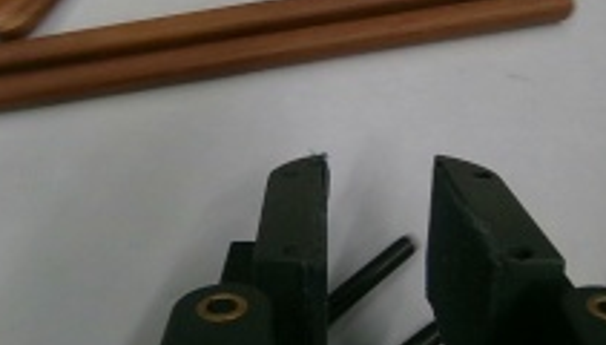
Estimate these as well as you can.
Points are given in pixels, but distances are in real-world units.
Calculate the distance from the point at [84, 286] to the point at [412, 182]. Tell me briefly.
About 7.2 cm, straight-line.
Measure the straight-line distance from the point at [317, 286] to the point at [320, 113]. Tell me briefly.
roughly 7.3 cm
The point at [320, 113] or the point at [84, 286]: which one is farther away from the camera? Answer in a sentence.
My answer is the point at [320, 113].
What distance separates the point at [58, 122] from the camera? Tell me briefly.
Depth: 13.6 cm.
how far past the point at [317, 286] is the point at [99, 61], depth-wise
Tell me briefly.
Looks like 6.2 cm.
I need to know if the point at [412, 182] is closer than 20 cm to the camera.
Yes
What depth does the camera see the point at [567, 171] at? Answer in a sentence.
That's 14.6 cm.
